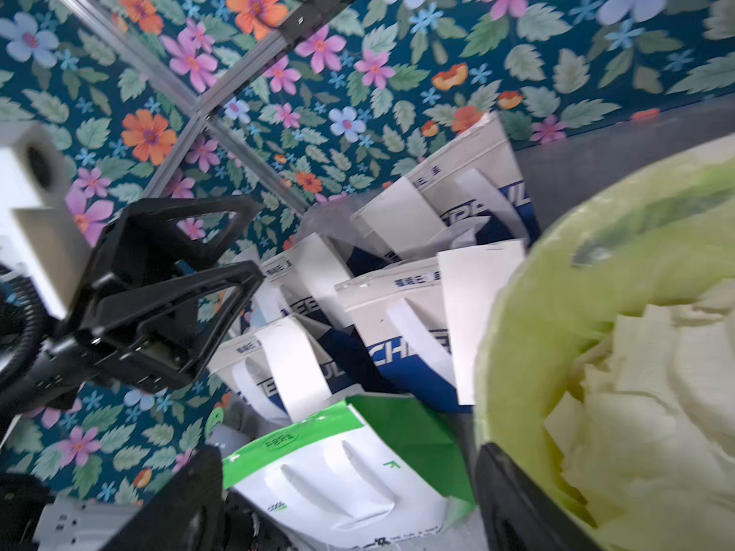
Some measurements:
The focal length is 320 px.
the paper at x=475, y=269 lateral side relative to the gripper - Right
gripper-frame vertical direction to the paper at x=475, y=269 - Down
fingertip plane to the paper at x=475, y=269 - 0.20 m
